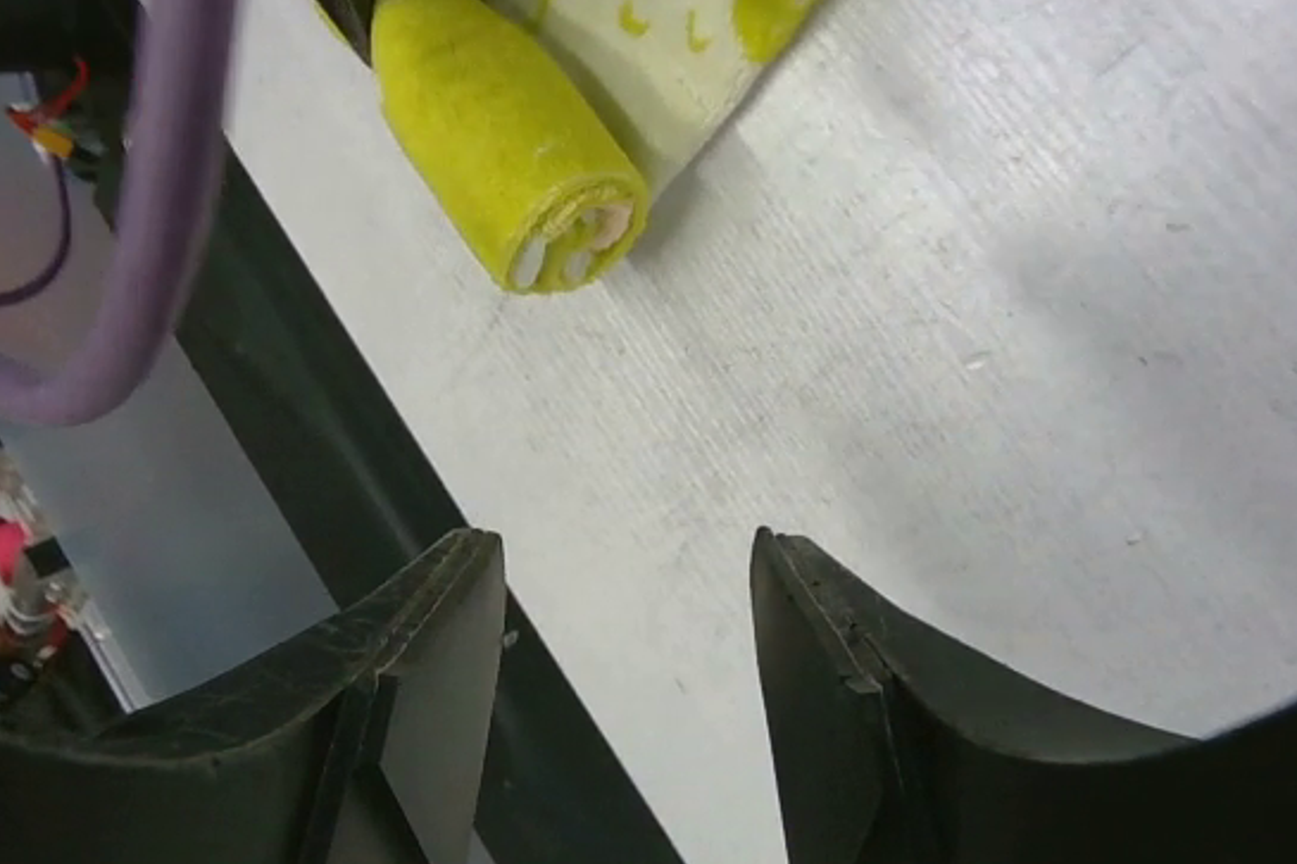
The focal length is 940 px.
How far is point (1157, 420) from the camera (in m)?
0.202
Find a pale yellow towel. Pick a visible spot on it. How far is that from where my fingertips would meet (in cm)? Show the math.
Where the fingertips would meet: pixel (609, 538), depth ≈ 14.9 cm
Pale yellow towel: pixel (503, 115), depth ≈ 23.8 cm
Ahead = object depth − fingertip depth = 23.8 − 14.9 = 8.9 cm
Right of the fingertips ≈ -2.9 cm
Down from the fingertips ≈ -9.6 cm
Total distance = √(ahead² + right² + down²) = √(8.9² + (-2.9)² + (-9.6)²) = 13.4 cm
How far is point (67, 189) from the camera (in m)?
0.527
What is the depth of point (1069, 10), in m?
0.188
